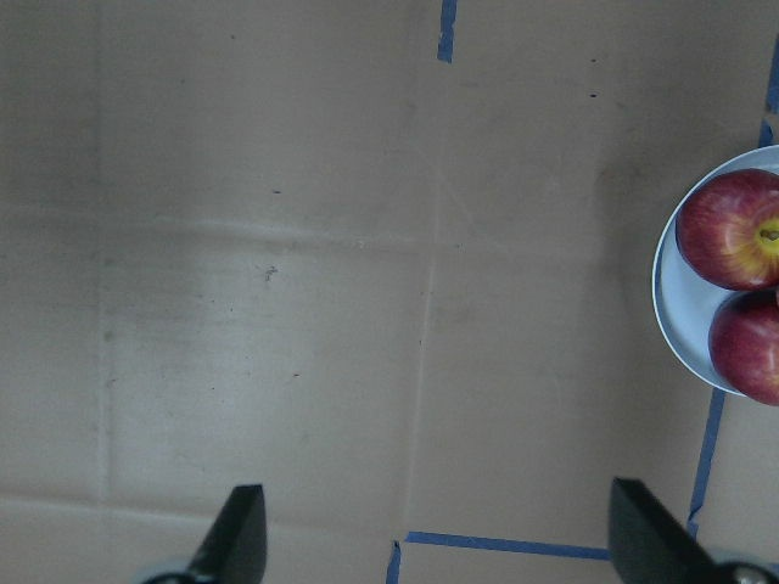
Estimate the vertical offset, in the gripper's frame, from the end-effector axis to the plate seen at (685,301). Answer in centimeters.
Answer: up: 2.8
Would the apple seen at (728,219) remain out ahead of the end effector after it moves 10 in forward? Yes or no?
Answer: No
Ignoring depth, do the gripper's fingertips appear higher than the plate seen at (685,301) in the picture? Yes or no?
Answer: No
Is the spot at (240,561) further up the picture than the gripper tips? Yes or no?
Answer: No
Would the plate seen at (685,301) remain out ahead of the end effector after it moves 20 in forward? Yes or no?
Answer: No
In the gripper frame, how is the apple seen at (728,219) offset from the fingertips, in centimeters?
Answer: right: 19.5, up: 8.6, forward: 19.4
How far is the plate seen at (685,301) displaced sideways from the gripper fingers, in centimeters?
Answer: right: 20.3
